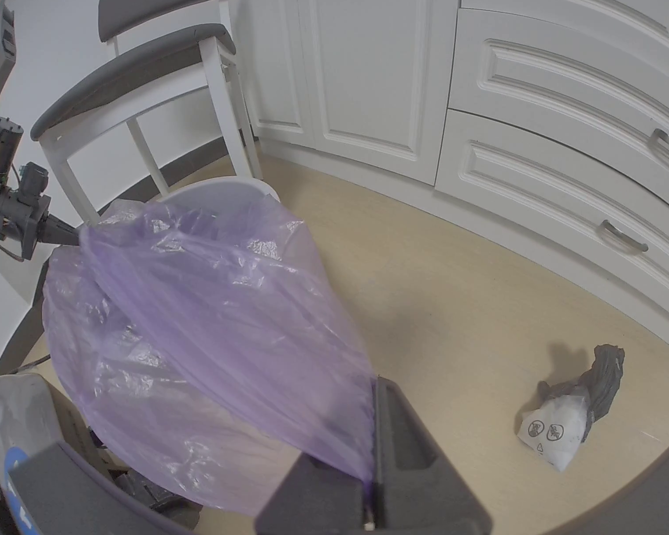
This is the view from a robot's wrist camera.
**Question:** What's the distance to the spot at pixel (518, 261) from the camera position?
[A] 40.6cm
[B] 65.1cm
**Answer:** [A]

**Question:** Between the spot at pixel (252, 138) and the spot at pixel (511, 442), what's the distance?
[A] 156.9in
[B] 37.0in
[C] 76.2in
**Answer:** [B]

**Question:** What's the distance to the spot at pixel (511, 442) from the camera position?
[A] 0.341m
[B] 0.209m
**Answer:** [B]

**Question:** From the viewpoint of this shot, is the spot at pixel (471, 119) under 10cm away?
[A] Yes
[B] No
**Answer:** [B]

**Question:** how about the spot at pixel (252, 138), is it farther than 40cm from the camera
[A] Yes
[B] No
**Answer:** [A]

